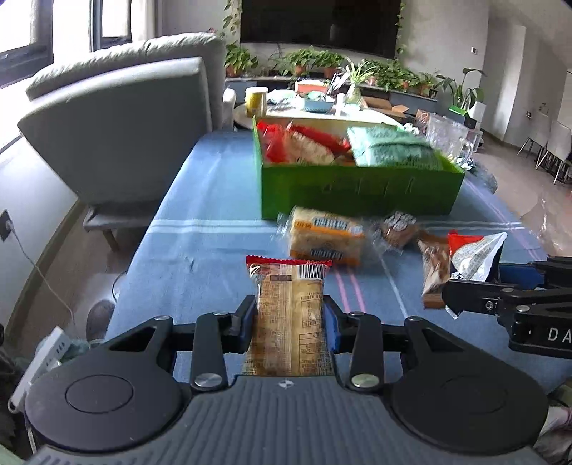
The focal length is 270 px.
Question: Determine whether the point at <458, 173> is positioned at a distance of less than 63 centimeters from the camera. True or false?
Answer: true

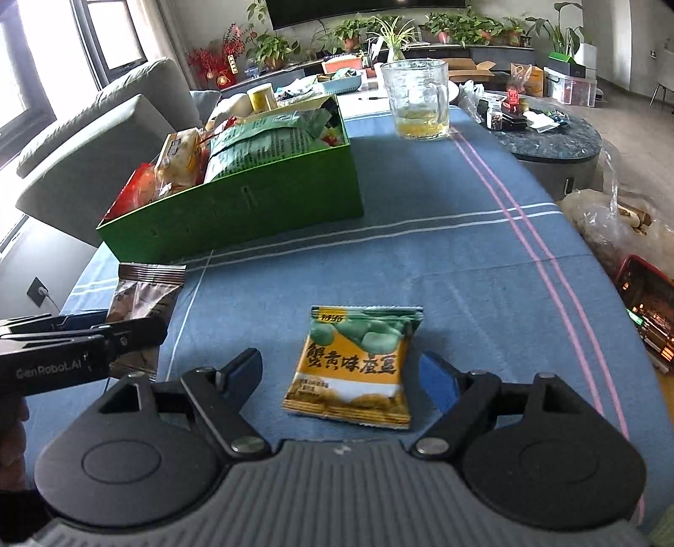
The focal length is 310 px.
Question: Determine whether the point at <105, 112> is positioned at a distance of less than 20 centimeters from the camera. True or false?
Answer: false

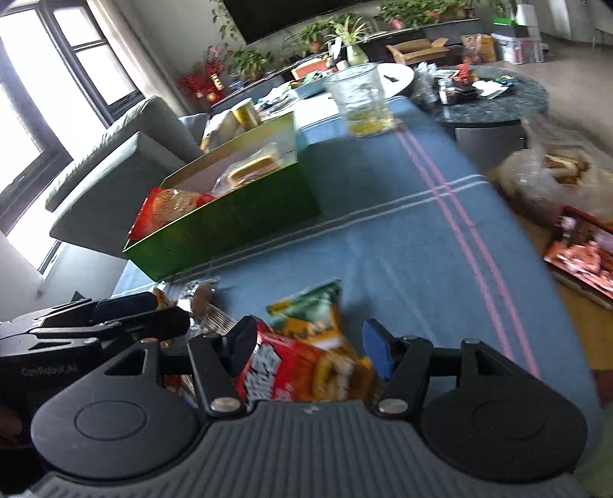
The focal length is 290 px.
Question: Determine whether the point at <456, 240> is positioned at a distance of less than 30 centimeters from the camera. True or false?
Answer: true

